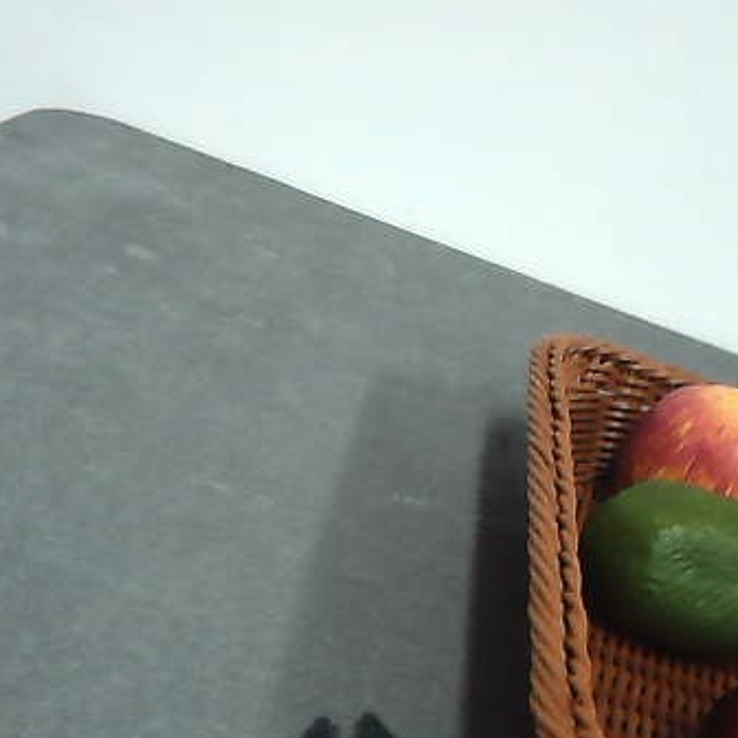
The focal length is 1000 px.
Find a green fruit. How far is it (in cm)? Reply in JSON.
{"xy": [695, 572], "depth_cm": 32.9}
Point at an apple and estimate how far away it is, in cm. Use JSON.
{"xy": [719, 438], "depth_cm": 37.5}
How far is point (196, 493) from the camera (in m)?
0.364
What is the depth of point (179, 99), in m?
0.687
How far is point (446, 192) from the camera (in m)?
0.700
